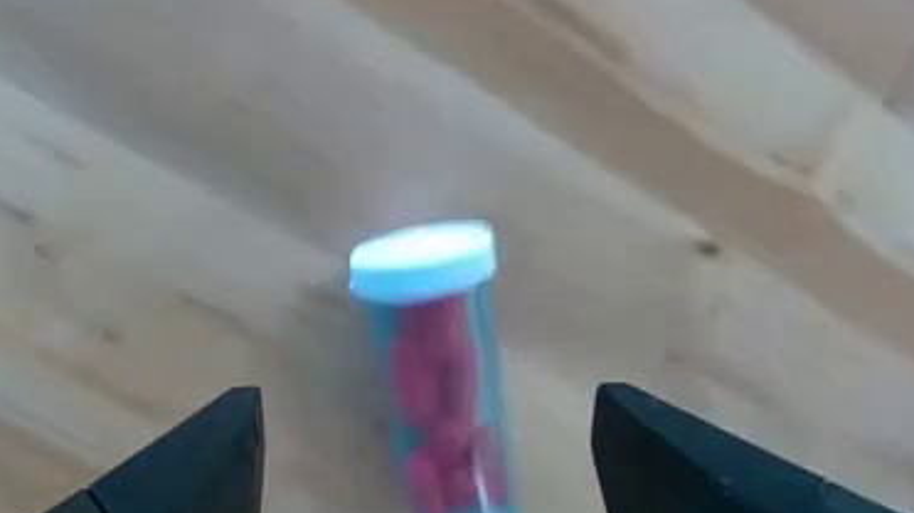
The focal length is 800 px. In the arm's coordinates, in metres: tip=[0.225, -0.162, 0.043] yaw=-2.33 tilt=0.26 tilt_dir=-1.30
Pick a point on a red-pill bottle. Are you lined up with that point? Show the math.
Red-pill bottle: pixel (424, 267)
Spot straight below the gripper: (394, 350)
Error right in the image ≈ 0.005 m
Error up in the image ≈ 0.015 m
Image right, in the arm's axes = (cos(yaw), sin(yaw)) = (cos(-2.33), sin(-2.33)) = (-0.688, -0.725)
Image up, in the arm's axes = (-sin(yaw), cos(yaw)) = (0.725, -0.688)
Move = error right * image right + error up * image up = 0.005 * (-0.688, -0.725) + 0.015 * (0.725, -0.688) = (0.007, -0.014) m
New position = tip + move = (0.225, -0.162) + (0.007, -0.014) = (0.232, -0.176) m
Distance to move = sqrt(0.007^2 + (-0.014)^2) = 0.016 m
Lined up (within 0.02 m)? 0.016 < 0.02, so yes
